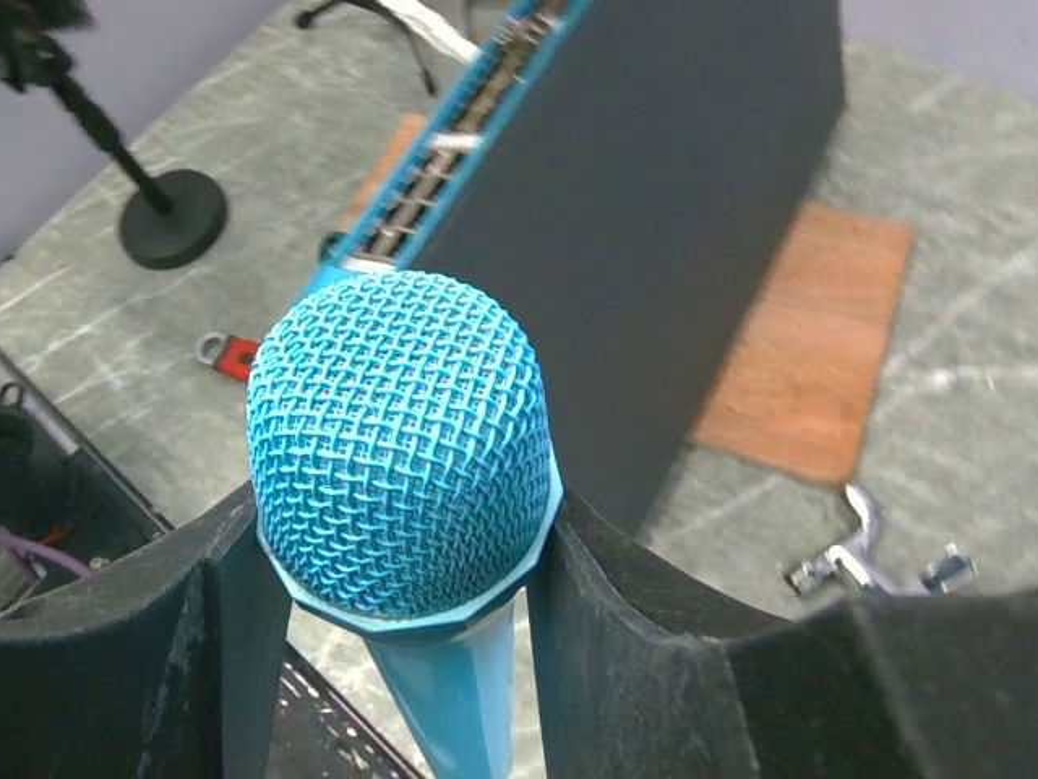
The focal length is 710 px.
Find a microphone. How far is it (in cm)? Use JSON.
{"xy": [407, 487], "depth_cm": 8.7}
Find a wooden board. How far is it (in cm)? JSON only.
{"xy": [785, 414], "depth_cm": 49.2}
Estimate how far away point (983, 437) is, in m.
0.473
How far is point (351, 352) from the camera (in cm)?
9.3
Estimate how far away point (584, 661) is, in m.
0.073
